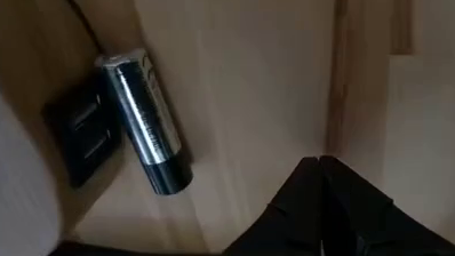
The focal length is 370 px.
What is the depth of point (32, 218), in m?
0.111
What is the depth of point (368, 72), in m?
0.094
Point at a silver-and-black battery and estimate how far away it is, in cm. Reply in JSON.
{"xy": [128, 69], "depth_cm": 10.1}
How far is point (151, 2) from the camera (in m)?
0.097
